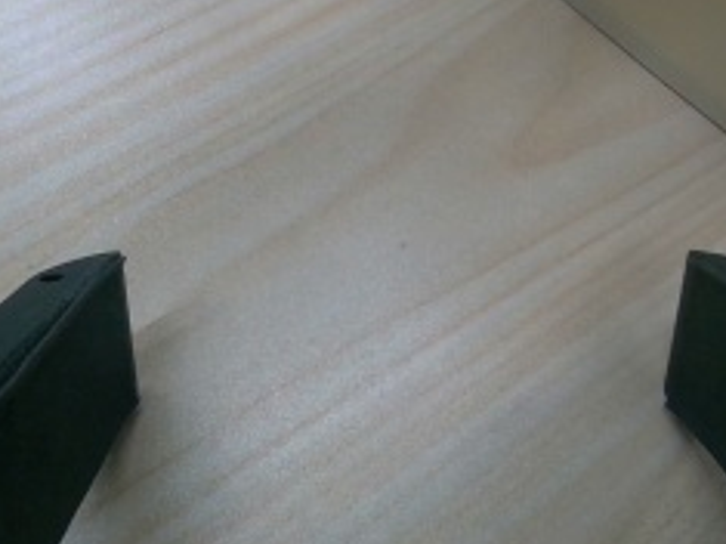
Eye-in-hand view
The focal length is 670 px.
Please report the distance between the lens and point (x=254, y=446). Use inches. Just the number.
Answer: 5.1
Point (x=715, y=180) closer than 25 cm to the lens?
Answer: Yes
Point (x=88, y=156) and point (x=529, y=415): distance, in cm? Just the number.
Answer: 11.6
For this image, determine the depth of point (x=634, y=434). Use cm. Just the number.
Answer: 13.5
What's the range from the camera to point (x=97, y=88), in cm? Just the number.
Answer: 16.8
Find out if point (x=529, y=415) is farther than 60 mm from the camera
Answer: Yes
